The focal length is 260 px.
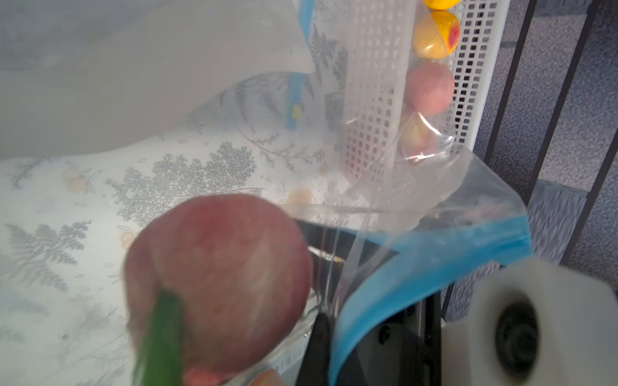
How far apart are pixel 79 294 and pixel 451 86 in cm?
46.9

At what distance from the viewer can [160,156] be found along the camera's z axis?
0.22m

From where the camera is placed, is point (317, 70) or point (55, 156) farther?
point (317, 70)

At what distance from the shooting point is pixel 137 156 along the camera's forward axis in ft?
0.69

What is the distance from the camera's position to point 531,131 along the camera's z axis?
49.2cm

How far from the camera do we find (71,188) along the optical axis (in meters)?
0.19

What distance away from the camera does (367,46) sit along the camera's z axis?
272mm

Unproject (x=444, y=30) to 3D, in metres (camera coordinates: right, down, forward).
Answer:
(0.190, -0.213, 0.340)

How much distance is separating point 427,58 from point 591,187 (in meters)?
0.40

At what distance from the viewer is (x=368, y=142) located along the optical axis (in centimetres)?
29.9

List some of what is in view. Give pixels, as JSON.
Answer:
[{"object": "pink peach", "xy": [219, 283]}]

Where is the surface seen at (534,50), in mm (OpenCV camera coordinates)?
(440, -260, 463)

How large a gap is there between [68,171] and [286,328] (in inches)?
7.48

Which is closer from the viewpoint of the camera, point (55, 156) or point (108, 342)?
point (55, 156)

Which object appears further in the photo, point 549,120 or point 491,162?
point 491,162

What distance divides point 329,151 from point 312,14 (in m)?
0.15

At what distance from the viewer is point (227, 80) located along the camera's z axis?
0.23 meters

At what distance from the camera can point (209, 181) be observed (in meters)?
0.26
